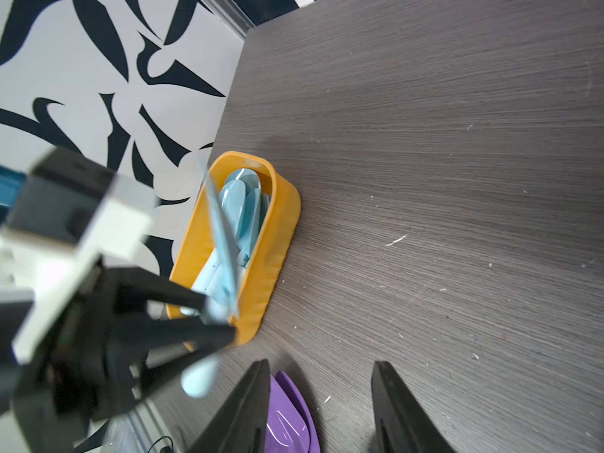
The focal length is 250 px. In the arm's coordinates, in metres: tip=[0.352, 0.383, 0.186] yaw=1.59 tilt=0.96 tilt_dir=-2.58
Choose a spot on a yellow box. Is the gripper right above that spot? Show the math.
Yellow box: at (274, 251)
Going straight down, the gripper lands at: (326, 373)
Offset right in the image ≈ -0.173 m
Offset up in the image ≈ 0.090 m
Image right, in the arm's axes = (cos(yaw), sin(yaw)) = (cos(1.59), sin(1.59)) = (-0.019, 1.000)
Image up, in the arm's axes = (-sin(yaw), cos(yaw)) = (-1.000, -0.019)
Move = offset right · image right + offset up · image up = -0.173 · (-0.019, 1.000) + 0.090 · (-1.000, -0.019) = (-0.087, -0.175) m
Target = tip + move = (0.352, 0.383) + (-0.087, -0.175) = (0.265, 0.208) m
Length of the move = √((-0.087)² + (-0.175)²) = 0.195 m
Lined up (within 0.02 m)? 0.195 ≥ 0.02, so no
